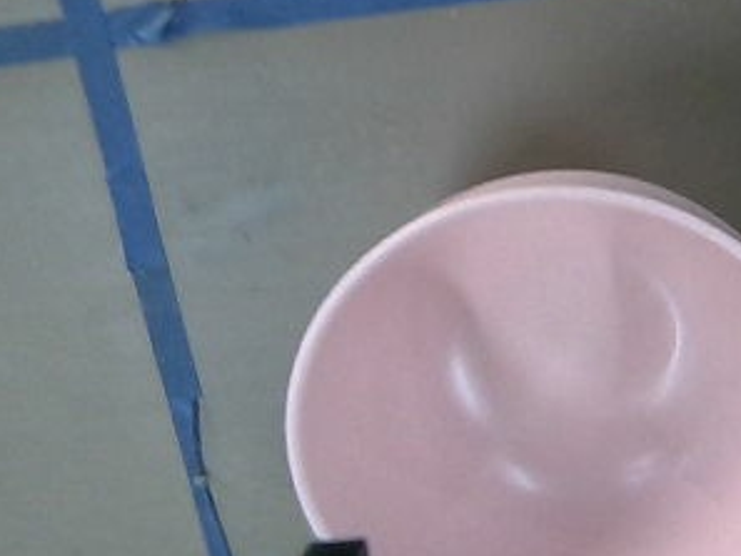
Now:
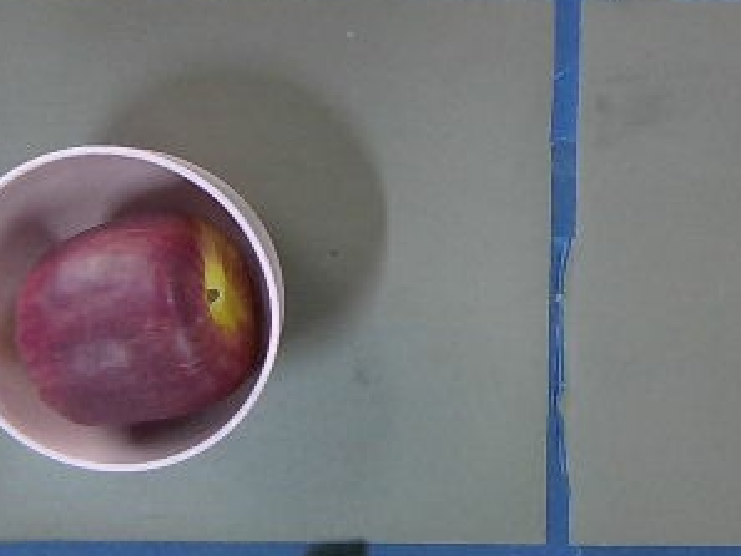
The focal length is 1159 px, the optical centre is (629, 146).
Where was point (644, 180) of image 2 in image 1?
[285, 308]
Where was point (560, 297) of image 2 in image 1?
[202, 480]
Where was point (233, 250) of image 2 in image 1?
out of view
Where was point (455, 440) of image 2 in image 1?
out of view
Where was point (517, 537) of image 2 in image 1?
out of view
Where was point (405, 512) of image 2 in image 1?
out of view
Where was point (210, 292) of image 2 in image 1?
out of view
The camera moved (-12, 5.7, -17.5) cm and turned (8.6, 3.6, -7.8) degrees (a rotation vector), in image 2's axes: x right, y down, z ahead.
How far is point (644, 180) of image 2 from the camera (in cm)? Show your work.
Match in image 1: (285, 308)
Lens distortion: small
Corrected for the turn = (285, 308) rotated by (-8.6, -3.6, 7.8) degrees = (160, 439)
Disparity in x = 160 - 644 = -484 px
Pixels from centre = 160 - 629 = -469 px
Depth = (focal length · move right - pixels from centre · move ahead) / disparity = (1159 · (-12) - (-469) · (-17.5)) / (-484) = (-13908 - 8207.5) / (-484) = -22115.5 / (-484) = 45.7 cm
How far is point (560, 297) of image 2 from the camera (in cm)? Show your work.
Match in image 1: (202, 480)
Lens distortion: small
Corrected for the turn = (202, 480) rotated by (-8.6, -3.6, 7.8) degrees = (34, 617)
Disparity in x = 34 - 560 = -526 px
Pixels from centre = 34 - 629 = -595 px
Depth = (focal length · move right - pixels from centre · move ahead) / disparity = (1159 · (-12) - (-595) · (-17.5)) / (-526) = (-13908 - 10412.5) / (-526) = -24320.5 / (-526) = 46.2 cm
